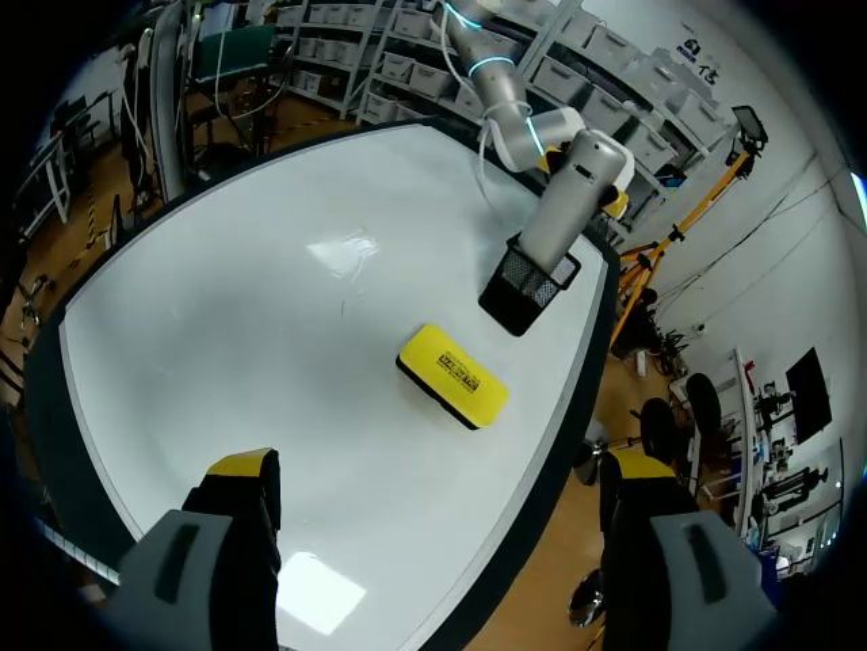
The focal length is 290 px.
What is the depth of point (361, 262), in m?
0.32
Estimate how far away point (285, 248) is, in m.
0.29
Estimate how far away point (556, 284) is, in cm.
27.6
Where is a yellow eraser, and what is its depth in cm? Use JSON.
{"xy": [438, 365], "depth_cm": 26.6}
